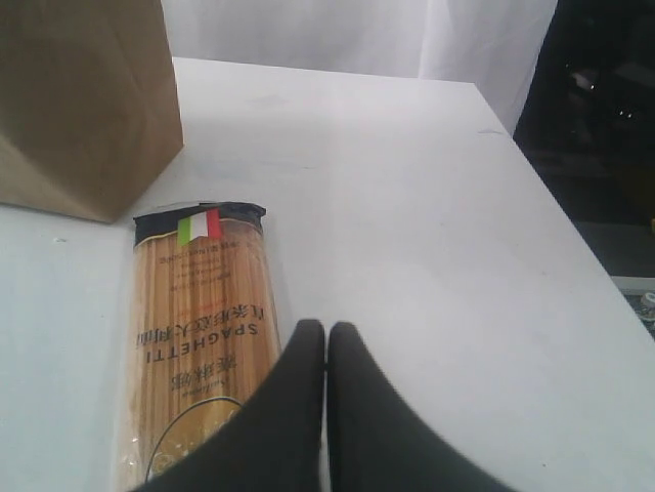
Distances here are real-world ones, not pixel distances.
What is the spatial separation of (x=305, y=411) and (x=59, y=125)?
0.314m

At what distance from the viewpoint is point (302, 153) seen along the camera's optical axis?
0.508 meters

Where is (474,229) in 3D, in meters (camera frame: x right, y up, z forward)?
(0.126, -0.003, 0.428)

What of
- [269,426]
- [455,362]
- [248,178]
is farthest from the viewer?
[248,178]

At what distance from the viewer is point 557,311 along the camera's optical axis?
13.99 inches

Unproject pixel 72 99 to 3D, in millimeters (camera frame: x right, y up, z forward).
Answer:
(-163, 81, 328)

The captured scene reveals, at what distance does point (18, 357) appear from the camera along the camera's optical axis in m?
0.287

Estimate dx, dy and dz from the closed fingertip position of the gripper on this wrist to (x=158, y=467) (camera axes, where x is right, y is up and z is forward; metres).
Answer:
(-0.073, -0.074, 0.103)

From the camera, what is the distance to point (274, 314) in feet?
1.016

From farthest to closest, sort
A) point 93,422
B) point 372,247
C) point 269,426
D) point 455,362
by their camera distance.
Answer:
1. point 372,247
2. point 455,362
3. point 93,422
4. point 269,426

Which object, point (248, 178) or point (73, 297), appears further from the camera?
point (248, 178)

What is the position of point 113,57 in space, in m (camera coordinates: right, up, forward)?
(-0.147, 0.116, 0.352)

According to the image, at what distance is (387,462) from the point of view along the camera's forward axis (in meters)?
0.065

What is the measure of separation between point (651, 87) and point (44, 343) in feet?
7.897

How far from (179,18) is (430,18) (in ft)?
1.187

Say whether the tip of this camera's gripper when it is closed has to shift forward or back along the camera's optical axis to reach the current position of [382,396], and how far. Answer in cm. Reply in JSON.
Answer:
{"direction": "back", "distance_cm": 3.6}

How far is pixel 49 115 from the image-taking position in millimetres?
319

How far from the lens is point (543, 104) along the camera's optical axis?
2144 mm

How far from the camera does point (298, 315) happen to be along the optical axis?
1.084 feet

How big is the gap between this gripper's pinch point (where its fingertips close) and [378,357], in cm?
19.7

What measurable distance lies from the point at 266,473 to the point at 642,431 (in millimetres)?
299

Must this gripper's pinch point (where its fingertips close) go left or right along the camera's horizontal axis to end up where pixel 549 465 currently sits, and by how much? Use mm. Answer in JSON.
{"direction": "right", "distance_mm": 115}

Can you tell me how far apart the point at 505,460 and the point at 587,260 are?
0.207 m

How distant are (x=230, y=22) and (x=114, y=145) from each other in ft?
1.424

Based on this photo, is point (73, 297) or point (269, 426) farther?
point (73, 297)

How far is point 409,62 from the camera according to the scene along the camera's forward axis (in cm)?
77.3

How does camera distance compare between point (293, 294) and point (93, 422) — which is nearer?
point (93, 422)
